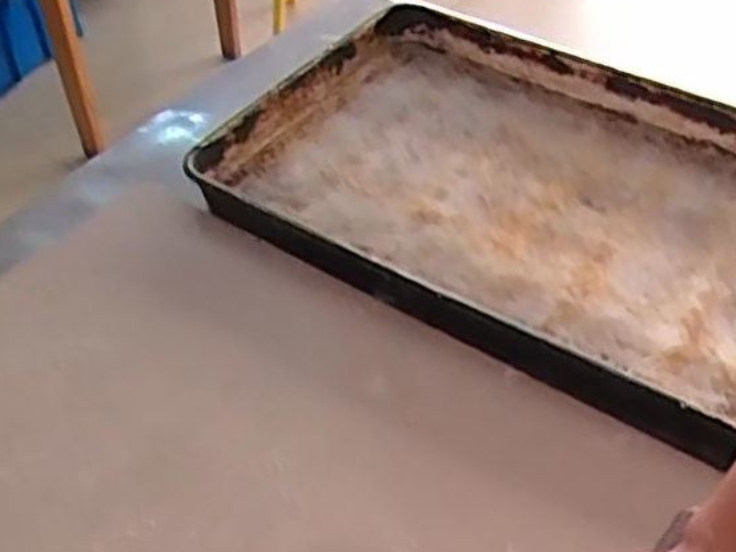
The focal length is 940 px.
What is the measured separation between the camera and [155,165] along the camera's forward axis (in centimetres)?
99.2

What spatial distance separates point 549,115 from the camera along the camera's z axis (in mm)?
1021

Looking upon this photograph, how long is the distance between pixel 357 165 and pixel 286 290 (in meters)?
0.21

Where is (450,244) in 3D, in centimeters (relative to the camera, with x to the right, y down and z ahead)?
(7.9, -3.1, 89.5)

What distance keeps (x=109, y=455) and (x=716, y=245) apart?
1.895 feet

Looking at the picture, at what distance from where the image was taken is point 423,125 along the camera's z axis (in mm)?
1033

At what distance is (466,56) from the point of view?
1122 mm

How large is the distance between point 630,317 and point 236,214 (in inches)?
14.85

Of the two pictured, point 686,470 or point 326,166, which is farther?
point 326,166

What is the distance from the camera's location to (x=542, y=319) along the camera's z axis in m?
0.81

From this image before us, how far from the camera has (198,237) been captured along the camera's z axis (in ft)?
2.91

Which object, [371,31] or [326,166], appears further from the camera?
[371,31]

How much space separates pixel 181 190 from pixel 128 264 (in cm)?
10.6

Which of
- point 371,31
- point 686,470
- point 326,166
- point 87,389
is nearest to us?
point 686,470

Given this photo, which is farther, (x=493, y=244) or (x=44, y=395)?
(x=493, y=244)

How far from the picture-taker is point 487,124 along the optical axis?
1.01 meters

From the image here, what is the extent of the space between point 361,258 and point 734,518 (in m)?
0.44

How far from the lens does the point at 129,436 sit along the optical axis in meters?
0.73

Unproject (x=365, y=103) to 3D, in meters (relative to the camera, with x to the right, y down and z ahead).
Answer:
(-0.003, -0.200, 1.078)

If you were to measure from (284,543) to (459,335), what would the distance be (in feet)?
0.72

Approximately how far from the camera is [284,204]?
0.94 m

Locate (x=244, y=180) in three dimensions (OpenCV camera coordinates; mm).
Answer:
(-128, -100, 983)

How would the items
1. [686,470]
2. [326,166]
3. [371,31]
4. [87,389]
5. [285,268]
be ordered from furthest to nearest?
1. [371,31]
2. [326,166]
3. [285,268]
4. [87,389]
5. [686,470]
